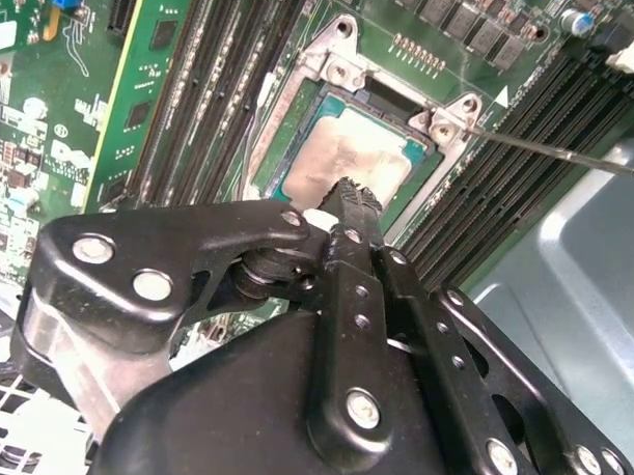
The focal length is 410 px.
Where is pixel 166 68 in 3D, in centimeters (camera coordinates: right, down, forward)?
(-5.3, -6.0, 14.5)

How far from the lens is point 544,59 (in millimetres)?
147

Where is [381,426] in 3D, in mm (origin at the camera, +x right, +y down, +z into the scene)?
(10, 28, 61)

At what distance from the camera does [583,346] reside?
0.15 metres

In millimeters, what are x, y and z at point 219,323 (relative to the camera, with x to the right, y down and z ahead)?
(-51, 45, 217)

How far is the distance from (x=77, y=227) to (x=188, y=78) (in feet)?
0.33

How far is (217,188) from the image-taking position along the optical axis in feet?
0.59

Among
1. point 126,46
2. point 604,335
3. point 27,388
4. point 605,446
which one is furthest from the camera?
point 27,388

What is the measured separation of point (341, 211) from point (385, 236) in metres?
0.06

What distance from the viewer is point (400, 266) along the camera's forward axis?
12.2 cm

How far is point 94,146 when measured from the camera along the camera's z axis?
0.17 m

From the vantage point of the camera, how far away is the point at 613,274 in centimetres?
15.0

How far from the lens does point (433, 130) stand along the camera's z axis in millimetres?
156

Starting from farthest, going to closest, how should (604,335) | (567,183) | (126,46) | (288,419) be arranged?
1. (567,183)
2. (604,335)
3. (126,46)
4. (288,419)

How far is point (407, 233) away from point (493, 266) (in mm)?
48

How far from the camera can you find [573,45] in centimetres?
14.0

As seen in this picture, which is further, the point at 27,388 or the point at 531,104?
the point at 27,388

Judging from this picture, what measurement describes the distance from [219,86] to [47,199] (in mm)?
100

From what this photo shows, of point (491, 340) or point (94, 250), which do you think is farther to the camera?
point (491, 340)

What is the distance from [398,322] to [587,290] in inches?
3.92

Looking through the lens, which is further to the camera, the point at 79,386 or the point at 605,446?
the point at 605,446

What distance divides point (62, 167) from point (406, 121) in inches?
5.75

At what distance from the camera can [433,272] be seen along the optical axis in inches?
7.94
